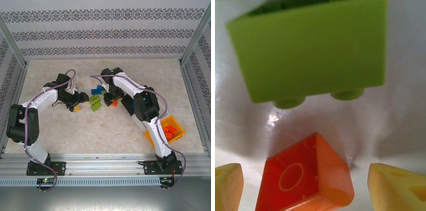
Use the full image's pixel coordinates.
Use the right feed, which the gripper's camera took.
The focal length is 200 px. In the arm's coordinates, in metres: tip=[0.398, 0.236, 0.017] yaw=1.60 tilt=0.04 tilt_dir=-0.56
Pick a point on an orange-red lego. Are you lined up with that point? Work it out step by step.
Orange-red lego: pixel (304, 182)
Going straight down, the gripper lands at: (306, 173)
Error right in the picture ≈ 0.000 m
Error up in the picture ≈ 0.010 m, after correcting for the viewing angle (in raw pixels, the point is below the landing spot)
Picture right, in the arm's axes = (cos(yaw), sin(yaw)) = (cos(1.60), sin(1.60)) = (-0.029, 1.000)
Picture up, in the arm's axes = (-sin(yaw), cos(yaw)) = (-1.000, -0.029)
Move = error right × picture right + error up × picture up = 0.000 × (-0.029, 1.000) + 0.010 × (-1.000, -0.029) = (-0.010, 0.000) m
New position = tip + move = (0.398, 0.236) + (-0.010, 0.000) = (0.388, 0.236) m
Length of the move = √((-0.010)² + 0.000²) = 0.010 m
Lined up (within 0.02 m)? 0.010 < 0.02, so yes
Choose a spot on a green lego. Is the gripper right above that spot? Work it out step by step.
Green lego: pixel (310, 53)
Going straight down, the gripper lands at: (306, 173)
Error right in the picture ≈ 0.001 m
Error up in the picture ≈ 0.063 m
Picture right, in the arm's axes = (cos(yaw), sin(yaw)) = (cos(1.60), sin(1.60)) = (-0.029, 1.000)
Picture up, in the arm's axes = (-sin(yaw), cos(yaw)) = (-1.000, -0.029)
Move = error right × picture right + error up × picture up = 0.001 × (-0.029, 1.000) + 0.063 × (-1.000, -0.029) = (-0.063, -0.001) m
New position = tip + move = (0.398, 0.236) + (-0.063, -0.001) = (0.335, 0.235) m
Length of the move = √((-0.063)² + (-0.001)²) = 0.063 m
Lined up (within 0.02 m)? 0.063 ≥ 0.02, so no
